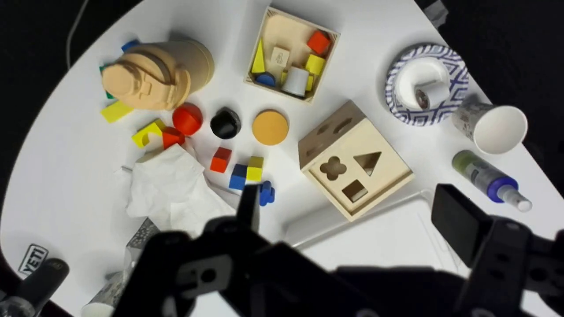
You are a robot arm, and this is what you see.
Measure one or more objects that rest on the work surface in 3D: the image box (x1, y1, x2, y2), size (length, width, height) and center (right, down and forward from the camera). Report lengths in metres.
- tan water bottle: [102, 41, 215, 110]; [0.084, 0.078, 0.258]; [-0.162, -0.136, 0.503] m
- wooden shape sorter box: [298, 101, 414, 221]; [0.152, 0.140, 0.139]; [0.127, -0.004, 0.615] m
- black bottle cap: [210, 107, 241, 140]; [0.053, 0.052, 0.046]; [-0.108, -0.072, 0.641] m

